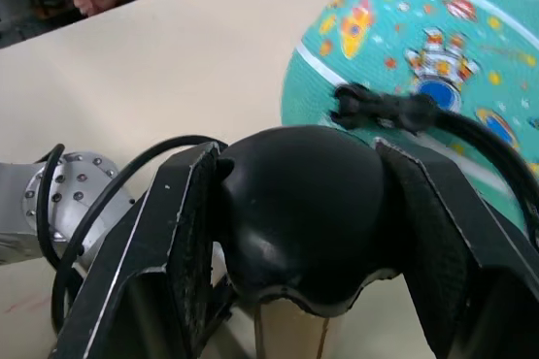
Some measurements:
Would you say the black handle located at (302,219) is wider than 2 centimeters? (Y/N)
Y

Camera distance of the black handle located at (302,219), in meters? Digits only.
0.07

